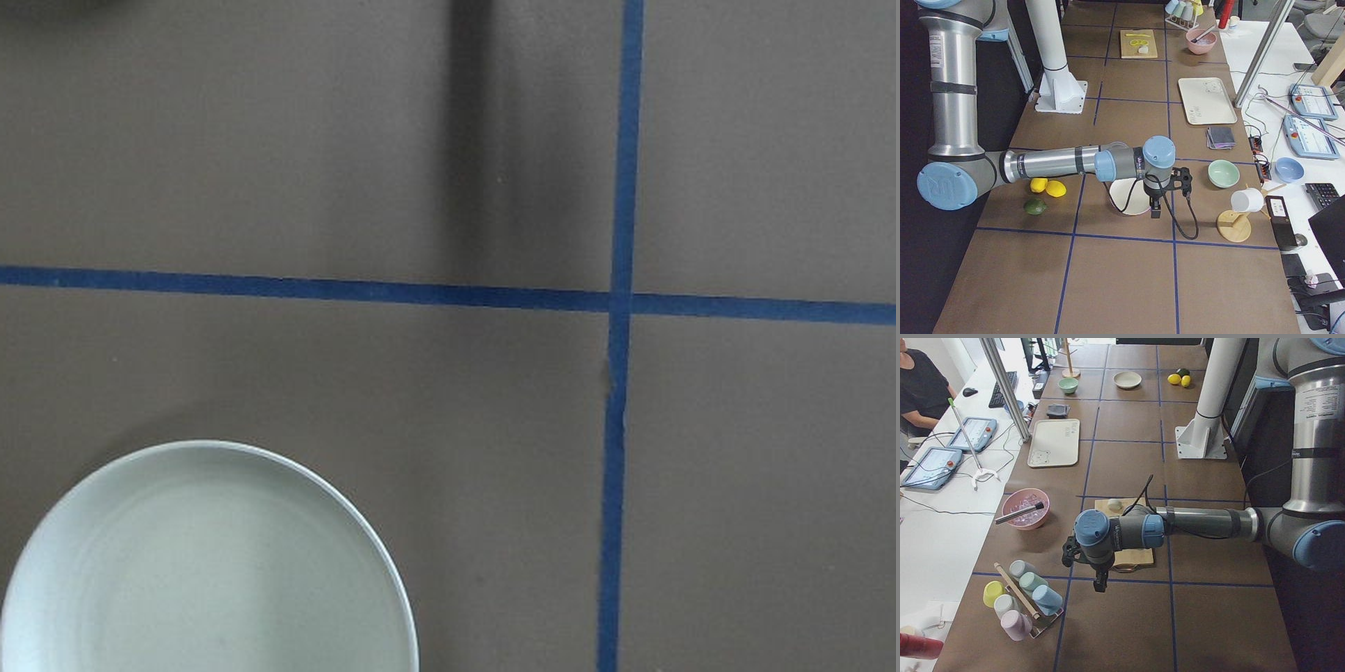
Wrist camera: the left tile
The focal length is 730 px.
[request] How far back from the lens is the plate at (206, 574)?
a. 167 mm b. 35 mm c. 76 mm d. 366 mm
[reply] d
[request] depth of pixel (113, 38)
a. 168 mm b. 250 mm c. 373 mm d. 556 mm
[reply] c
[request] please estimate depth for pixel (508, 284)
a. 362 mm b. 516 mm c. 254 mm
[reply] a
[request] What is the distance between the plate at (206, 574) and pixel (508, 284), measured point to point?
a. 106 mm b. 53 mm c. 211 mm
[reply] c
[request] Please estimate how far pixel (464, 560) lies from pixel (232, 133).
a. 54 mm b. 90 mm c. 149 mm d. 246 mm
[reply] d
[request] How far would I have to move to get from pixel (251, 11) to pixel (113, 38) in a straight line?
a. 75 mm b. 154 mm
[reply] a
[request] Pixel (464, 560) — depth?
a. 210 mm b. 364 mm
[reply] b
